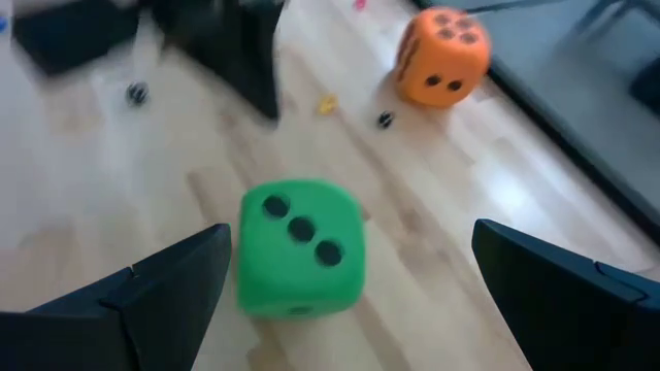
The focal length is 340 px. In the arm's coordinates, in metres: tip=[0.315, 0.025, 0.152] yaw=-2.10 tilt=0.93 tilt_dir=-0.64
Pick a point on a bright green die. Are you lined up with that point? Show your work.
Bright green die: at (301, 245)
Spot straight below the gripper: (321, 308)
Offset right in the image ≈ -0.014 m
Offset up in the image ≈ 0.032 m
Image right, in the arm's axes = (cos(yaw), sin(yaw)) = (cos(-2.10), sin(-2.10)) = (-0.505, -0.863)
Image up, in the arm's axes = (-sin(yaw), cos(yaw)) = (0.863, -0.505)
Move = offset right * image right + offset up * image up = -0.014 * (-0.505, -0.863) + 0.032 * (0.863, -0.505) = (0.035, -0.004) m
New position = tip + move = (0.315, 0.025) + (0.035, -0.004) = (0.350, 0.021) m
Distance to move = sqrt(0.035^2 + (-0.004)^2) = 0.035 m
Lined up (within 0.02 m)? 0.035 >= 0.02, so no
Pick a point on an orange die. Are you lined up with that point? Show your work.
Orange die: at (443, 56)
Spot straight below the gripper: (321, 308)
Offset right in the image ≈ 0.122 m
Offset up in the image ≈ 0.249 m
Image right, in the arm's axes = (cos(yaw), sin(yaw)) = (cos(-2.10), sin(-2.10)) = (-0.505, -0.863)
Image up, in the arm's axes = (-sin(yaw), cos(yaw)) = (0.863, -0.505)
Move = offset right * image right + offset up * image up = 0.122 * (-0.505, -0.863) + 0.249 * (0.863, -0.505) = (0.153, -0.231) m
New position = tip + move = (0.315, 0.025) + (0.153, -0.231) = (0.468, -0.206) m
Distance to move = sqrt(0.153^2 + (-0.231)^2) = 0.277 m
Lined up (within 0.02 m)? 0.277 >= 0.02, so no
